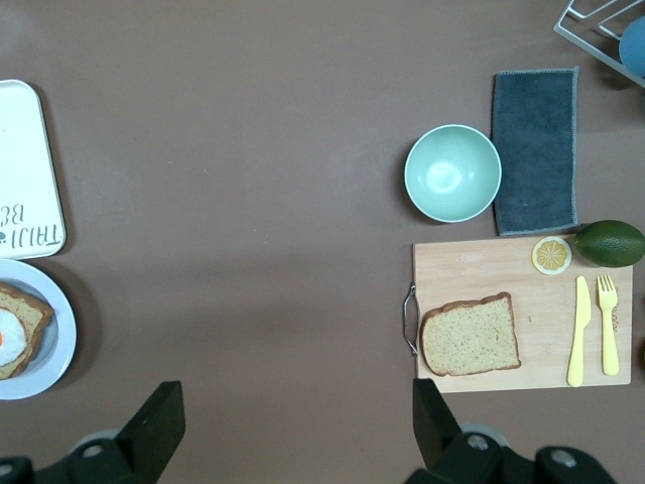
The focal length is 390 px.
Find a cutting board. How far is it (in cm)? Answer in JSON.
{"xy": [476, 269], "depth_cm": 58.7}
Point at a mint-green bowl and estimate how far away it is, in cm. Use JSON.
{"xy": [454, 166], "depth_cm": 57.1}
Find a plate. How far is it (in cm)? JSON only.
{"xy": [50, 363], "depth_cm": 59.7}
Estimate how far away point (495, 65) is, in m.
0.570
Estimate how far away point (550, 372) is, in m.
0.599
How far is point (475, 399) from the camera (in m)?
0.615
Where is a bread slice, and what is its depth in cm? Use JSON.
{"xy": [467, 337], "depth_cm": 58.1}
